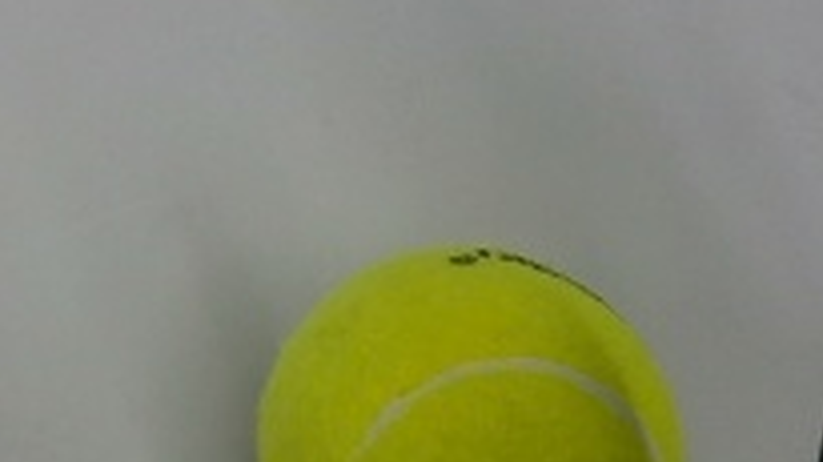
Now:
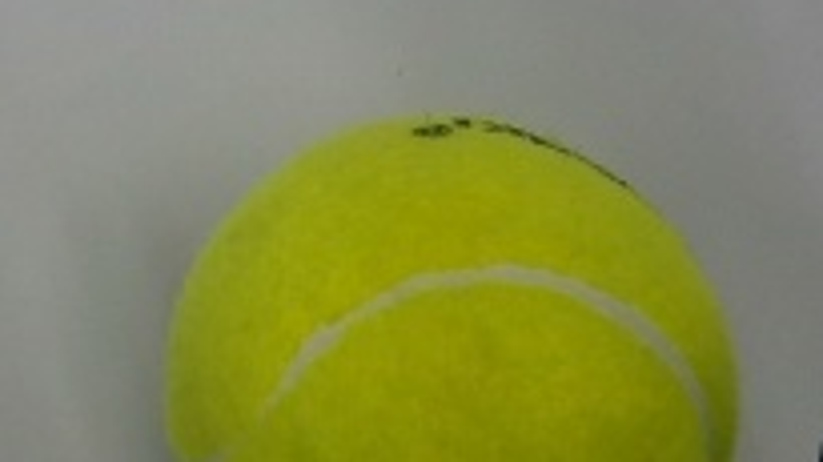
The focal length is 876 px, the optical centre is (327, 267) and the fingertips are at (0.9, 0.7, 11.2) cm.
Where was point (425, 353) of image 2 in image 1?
[469, 417]
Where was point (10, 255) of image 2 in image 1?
[93, 339]
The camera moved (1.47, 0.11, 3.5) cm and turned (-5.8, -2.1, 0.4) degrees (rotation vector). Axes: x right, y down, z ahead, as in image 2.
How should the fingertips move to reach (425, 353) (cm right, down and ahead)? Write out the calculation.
Match in image 1: (469, 417)
Lens distortion: small
With the camera's turn undone = (469, 417) rotated by (5.8, 2.1, -0.4) degrees = (501, 327)
Disparity in x = 501 - 425 = 76 px
Pixels from centre = 501 - 327 = 174 px
Depth = (focal length × move right - pixels from centre × move ahead) / disparity = (876 × 1.47 - 174 × 3.5) / 76 = (1287.72 - 609) / 76 = 678.72 / 76 = 8.9 cm
Right of the camera = (x - centre x) × depth / focal length = (425 - 327) × 8.9 / 876 = 1.0 cm
Down from the camera = (y - centre y) × depth / focal length = (353 - 267) × 8.9 / 876 = 0.9 cm
Offset = (right, down, depth) - fingertips = (1.0, 0.9, 8.9) - (0.9, 0.7, 11.2) = (0.1, 0.2, -2.3) cm
Would the fingertips close on that exact spot? yes
